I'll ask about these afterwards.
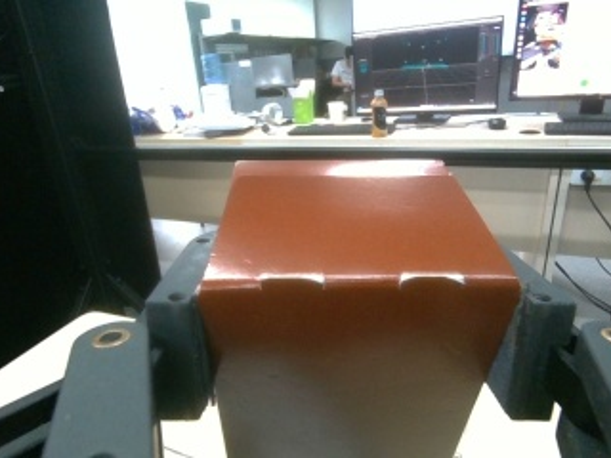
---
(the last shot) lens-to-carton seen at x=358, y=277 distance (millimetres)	69
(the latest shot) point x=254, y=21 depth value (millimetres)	3835
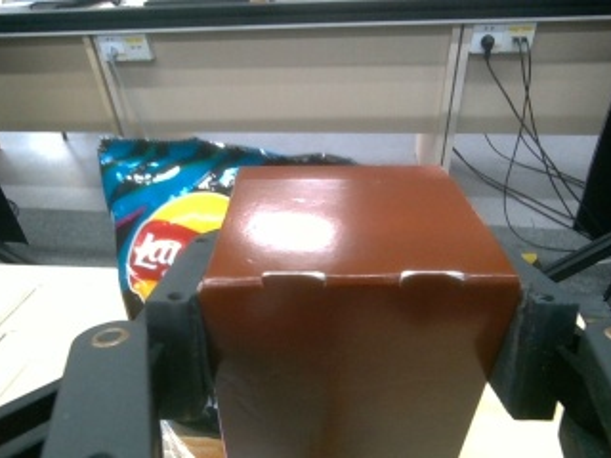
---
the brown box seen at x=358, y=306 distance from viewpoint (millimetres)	70
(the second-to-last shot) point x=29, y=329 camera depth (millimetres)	1427
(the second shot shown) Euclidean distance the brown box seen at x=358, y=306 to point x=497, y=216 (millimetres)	1687
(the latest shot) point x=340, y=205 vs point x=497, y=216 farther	point x=497, y=216
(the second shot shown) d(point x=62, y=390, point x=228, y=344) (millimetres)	27
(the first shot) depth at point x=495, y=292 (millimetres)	70
